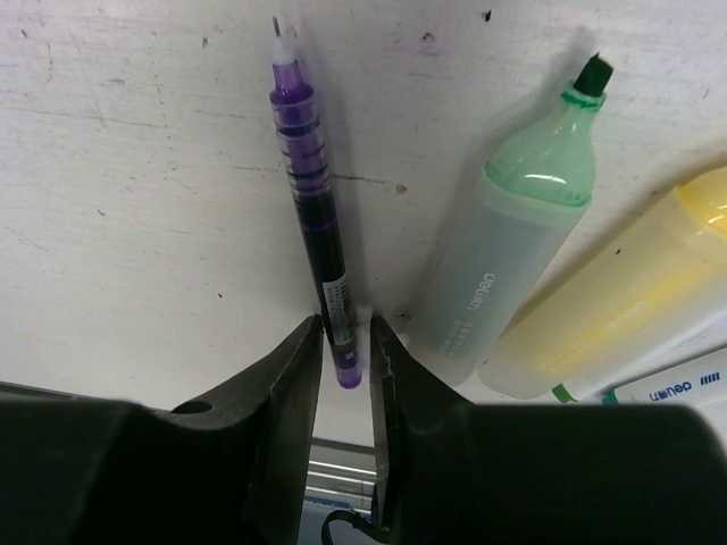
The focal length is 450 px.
(1) Camera distance of the spot at pixel x=120, y=221? (in centimeters)
Solution: 13.2
(2) I'm wondering how far the purple pen seen at x=307, y=187 is from the spot at pixel x=678, y=471. (in centimeters)
Solution: 8.6
(3) Camera-to-spot at pixel x=269, y=452 range? (in centimeters)
Solution: 8.1
(4) From the camera, how far is the purple pen seen at x=307, y=187? (in centimeters)
Solution: 10.2
(5) Give me the depth of the spot at pixel x=82, y=265. (in centimeters)
Solution: 15.1
(6) The spot at pixel x=490, y=143 and the spot at pixel x=247, y=418: which one is nearer to the camera?
Solution: spot at pixel x=247, y=418
(7) Find the depth of the spot at pixel x=358, y=199. (in centimeters)
Solution: 11.2
(8) Estimate depth: the spot at pixel x=678, y=471. (in centimeters)
Solution: 3.2
